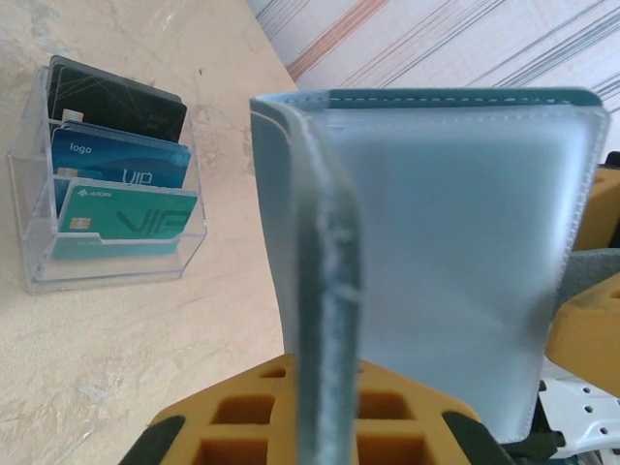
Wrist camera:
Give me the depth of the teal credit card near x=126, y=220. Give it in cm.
Around 24.8 cm.
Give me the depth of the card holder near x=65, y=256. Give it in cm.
Around 22.7 cm.
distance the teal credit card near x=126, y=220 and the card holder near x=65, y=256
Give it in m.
I'd say 0.041 m.
